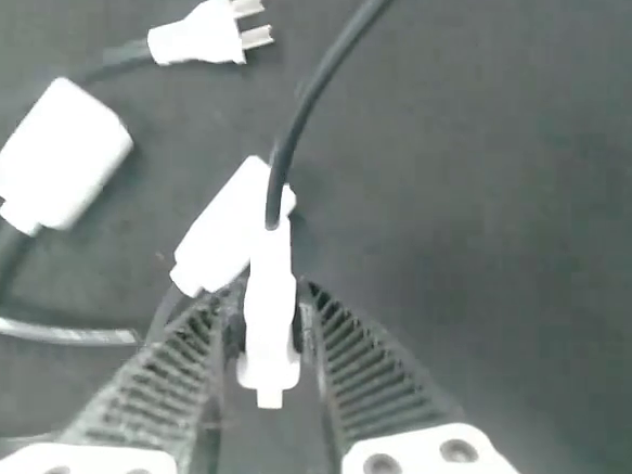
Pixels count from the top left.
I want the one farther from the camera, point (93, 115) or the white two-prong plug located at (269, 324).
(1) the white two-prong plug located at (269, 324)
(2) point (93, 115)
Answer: 2
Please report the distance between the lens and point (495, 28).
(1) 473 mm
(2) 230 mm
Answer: 2
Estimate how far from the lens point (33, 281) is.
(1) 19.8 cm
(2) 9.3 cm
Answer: 1
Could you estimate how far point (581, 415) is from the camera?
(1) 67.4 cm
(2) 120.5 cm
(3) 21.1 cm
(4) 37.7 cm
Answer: 3
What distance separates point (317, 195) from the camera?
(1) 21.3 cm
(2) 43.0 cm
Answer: 1
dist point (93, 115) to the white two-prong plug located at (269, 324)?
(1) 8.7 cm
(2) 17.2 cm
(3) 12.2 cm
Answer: 3
